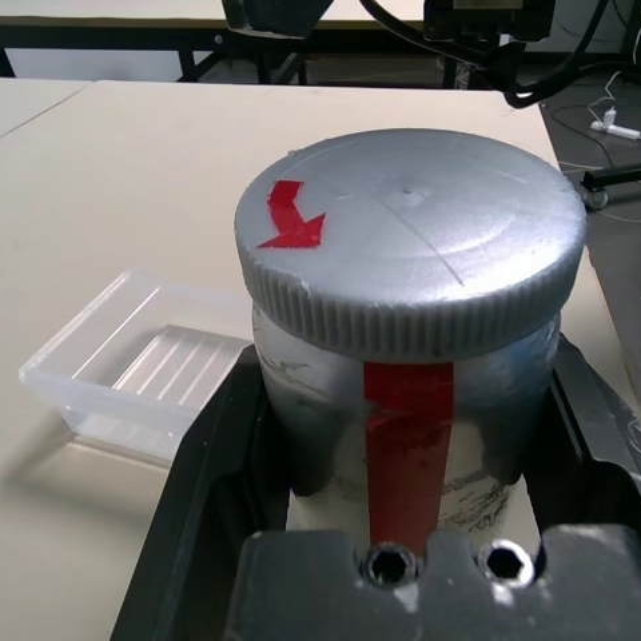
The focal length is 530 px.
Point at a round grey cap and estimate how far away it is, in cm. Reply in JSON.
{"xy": [421, 246], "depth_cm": 7.4}
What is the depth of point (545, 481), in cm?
9.4
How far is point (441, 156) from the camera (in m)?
0.094
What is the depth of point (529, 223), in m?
0.078
